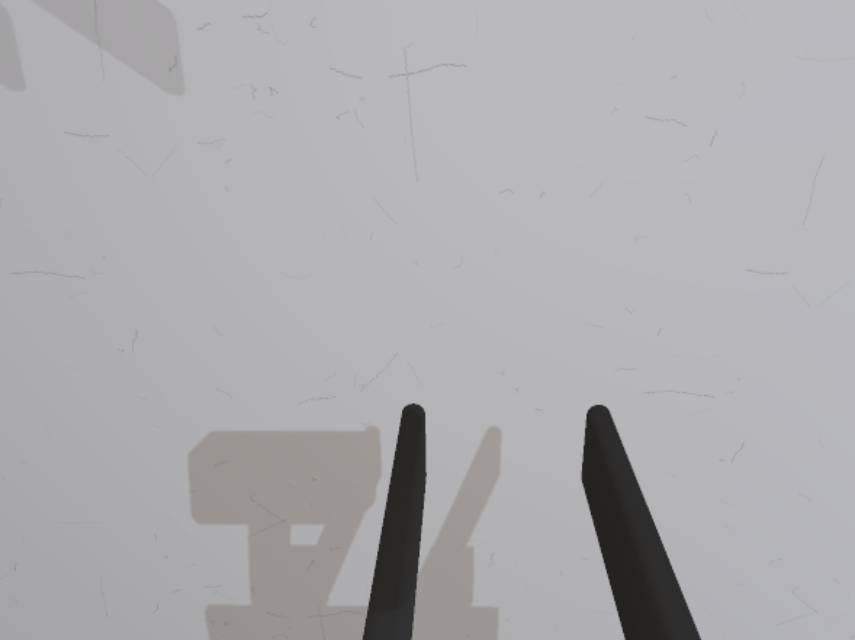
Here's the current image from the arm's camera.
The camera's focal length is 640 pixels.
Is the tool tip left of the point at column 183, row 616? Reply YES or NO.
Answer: NO
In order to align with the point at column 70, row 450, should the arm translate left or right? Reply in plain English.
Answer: Pretty sure it's left.
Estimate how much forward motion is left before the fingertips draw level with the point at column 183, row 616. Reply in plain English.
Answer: That'd be 77 mm.
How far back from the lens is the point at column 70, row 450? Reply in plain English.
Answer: The depth is 244 mm.
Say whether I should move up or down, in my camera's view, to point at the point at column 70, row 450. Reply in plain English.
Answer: Down in the wrist-cam view.
